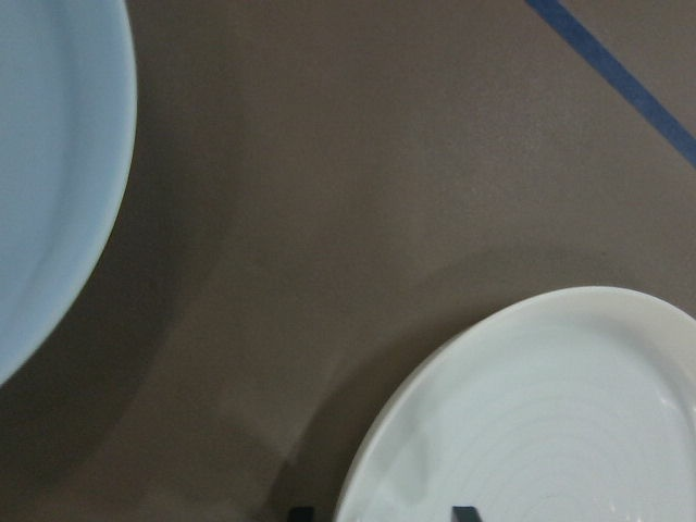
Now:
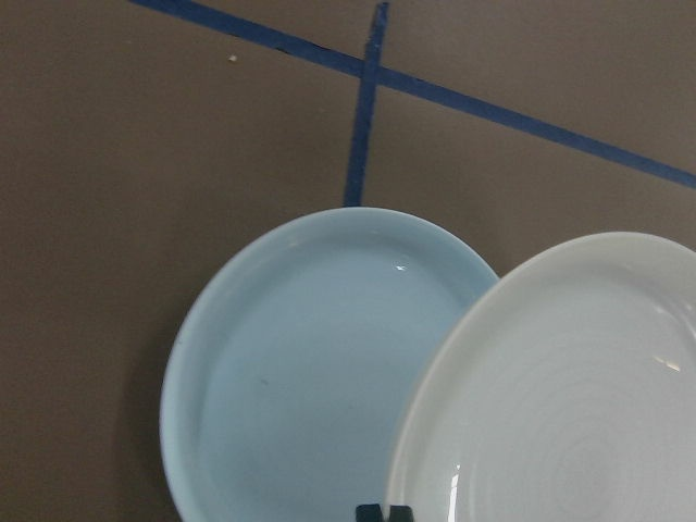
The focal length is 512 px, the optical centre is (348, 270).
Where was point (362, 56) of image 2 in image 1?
out of view
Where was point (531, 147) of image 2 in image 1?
out of view
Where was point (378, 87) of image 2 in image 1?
out of view
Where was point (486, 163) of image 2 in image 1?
out of view
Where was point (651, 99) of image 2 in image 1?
out of view
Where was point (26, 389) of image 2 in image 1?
out of view
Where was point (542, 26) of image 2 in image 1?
out of view
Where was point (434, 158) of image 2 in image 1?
out of view
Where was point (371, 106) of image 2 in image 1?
out of view
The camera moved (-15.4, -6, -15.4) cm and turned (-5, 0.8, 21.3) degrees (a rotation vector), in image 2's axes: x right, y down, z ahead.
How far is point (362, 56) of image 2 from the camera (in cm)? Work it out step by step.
Match in image 1: out of view, so can't triangulate
Depth by eye ≈ 26.5 cm
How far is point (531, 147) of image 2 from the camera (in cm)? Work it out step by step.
Match in image 1: out of view, so can't triangulate
Depth by eye ≈ 30.1 cm
